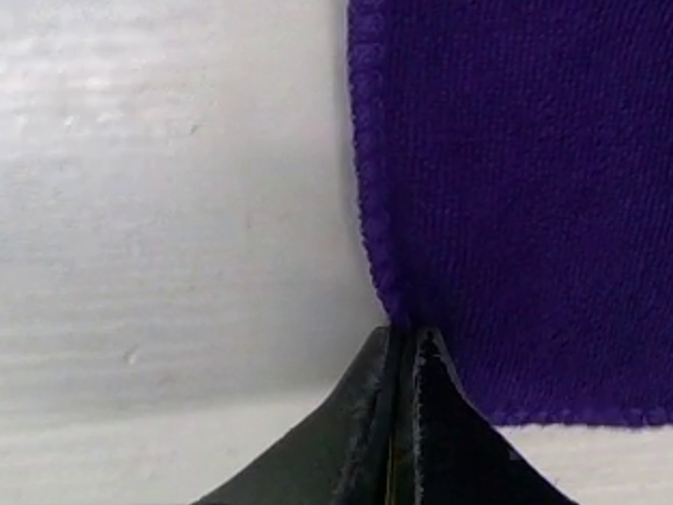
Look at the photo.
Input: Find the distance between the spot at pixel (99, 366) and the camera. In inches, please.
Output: Maybe 6.0 inches.
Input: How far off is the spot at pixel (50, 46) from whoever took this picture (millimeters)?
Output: Depth: 124 millimeters.
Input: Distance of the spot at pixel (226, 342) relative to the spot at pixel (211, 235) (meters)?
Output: Roughly 0.021 meters.
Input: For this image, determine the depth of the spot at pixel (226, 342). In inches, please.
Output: Around 6.0 inches.
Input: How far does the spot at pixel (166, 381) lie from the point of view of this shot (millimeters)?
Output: Depth: 155 millimeters.
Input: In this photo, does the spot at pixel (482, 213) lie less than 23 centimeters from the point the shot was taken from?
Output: yes
